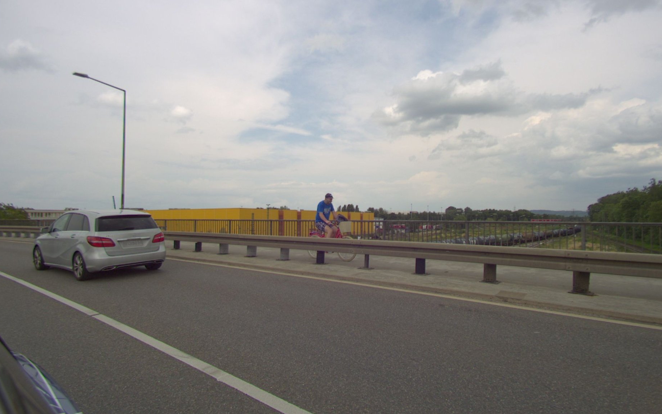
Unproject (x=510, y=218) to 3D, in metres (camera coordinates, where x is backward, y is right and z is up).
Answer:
(-8.53, 4.27, -0.27)

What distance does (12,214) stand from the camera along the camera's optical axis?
66.5 metres

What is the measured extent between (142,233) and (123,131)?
1681 centimetres

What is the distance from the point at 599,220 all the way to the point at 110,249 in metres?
9.89

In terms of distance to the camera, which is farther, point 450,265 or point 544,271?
point 450,265

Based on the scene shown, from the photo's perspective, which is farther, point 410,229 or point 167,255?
point 410,229

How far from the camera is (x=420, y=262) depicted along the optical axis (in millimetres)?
8658

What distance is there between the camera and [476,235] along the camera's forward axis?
9186 mm

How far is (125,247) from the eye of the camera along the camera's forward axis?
23.5ft

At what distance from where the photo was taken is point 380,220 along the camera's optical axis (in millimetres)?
10843

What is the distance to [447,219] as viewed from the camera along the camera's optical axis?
31.4 ft

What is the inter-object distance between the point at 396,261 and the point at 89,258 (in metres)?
6.74

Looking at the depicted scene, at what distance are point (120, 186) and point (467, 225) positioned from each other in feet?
64.2

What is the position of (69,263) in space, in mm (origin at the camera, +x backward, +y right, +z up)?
(-8075, -5856, -1224)

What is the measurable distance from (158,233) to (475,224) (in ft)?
24.6

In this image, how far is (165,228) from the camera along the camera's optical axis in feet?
25.4

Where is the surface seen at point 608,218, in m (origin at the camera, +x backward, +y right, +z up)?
(-7.44, 5.75, -0.23)

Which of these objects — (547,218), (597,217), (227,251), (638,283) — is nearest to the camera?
(638,283)

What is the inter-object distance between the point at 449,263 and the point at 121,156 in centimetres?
2015

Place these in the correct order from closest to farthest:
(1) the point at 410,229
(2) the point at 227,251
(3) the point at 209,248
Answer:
1. (1) the point at 410,229
2. (2) the point at 227,251
3. (3) the point at 209,248

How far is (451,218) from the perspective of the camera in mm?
9503

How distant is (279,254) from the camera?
436 inches

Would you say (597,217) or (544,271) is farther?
(597,217)
